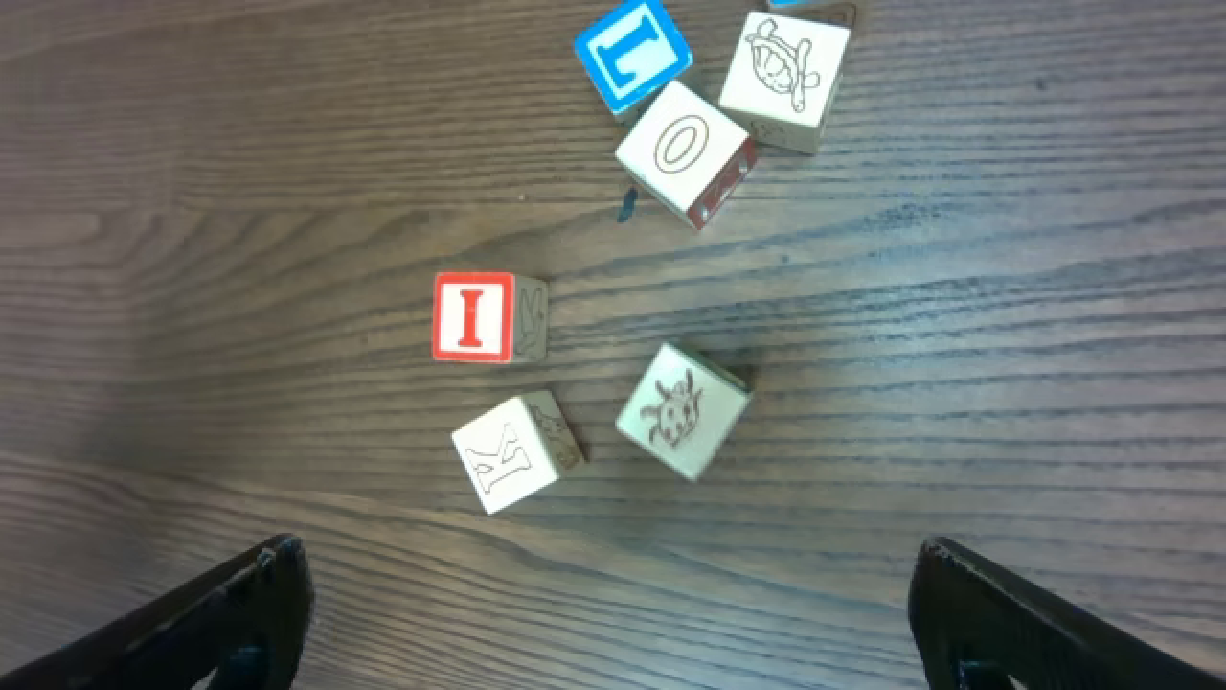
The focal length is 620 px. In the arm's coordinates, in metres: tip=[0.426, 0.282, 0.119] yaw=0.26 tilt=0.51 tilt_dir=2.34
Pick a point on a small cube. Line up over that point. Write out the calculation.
Small cube: pixel (686, 403)
Where the gripper would land: (692, 464)
Error right in the picture ≈ -0.002 m
Error up in the picture ≈ 0.018 m
Picture right, in the arm's axes = (cos(yaw), sin(yaw)) = (cos(0.26), sin(0.26)) = (0.966, 0.257)
Picture up, in the arm's axes = (-sin(yaw), cos(yaw)) = (-0.257, 0.966)
Move = error right · picture right + error up · picture up = -0.002 · (0.966, 0.257) + 0.018 · (-0.257, 0.966) = (-0.007, 0.017) m
Goal = tip + move = (0.426, 0.282) + (-0.007, 0.017) = (0.419, 0.299) m
Length of the move = √((-0.007)² + 0.017²) = 0.018 m
Lined up already (within 0.02 m)? 0.018 < 0.02, so yes
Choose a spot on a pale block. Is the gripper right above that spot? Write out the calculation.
Pale block: pixel (686, 154)
Where the gripper would land: (692, 464)
Error right in the picture ≈ -0.002 m
Error up in the picture ≈ 0.093 m
Picture right, in the arm's axes = (cos(yaw), sin(yaw)) = (cos(0.26), sin(0.26)) = (0.966, 0.257)
Picture up, in the arm's axes = (-sin(yaw), cos(yaw)) = (-0.257, 0.966)
Move = error right · picture right + error up · picture up = -0.002 · (0.966, 0.257) + 0.093 · (-0.257, 0.966) = (-0.026, 0.089) m
Goal = tip + move = (0.426, 0.282) + (-0.026, 0.089) = (0.400, 0.371) m
Length of the move = √((-0.026)² + 0.089²) = 0.093 m
Lined up (within 0.02 m)? 0.093 ≥ 0.02, so no
